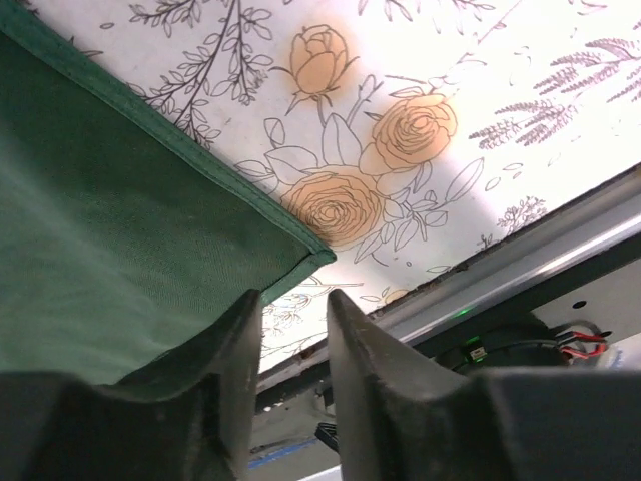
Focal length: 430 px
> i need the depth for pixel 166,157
13.7 centimeters
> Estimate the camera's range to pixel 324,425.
28.8 centimeters
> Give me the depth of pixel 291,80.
12.5 centimeters
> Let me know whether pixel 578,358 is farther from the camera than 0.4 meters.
no
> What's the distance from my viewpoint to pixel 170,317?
19.7 centimeters
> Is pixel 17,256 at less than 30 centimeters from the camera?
yes
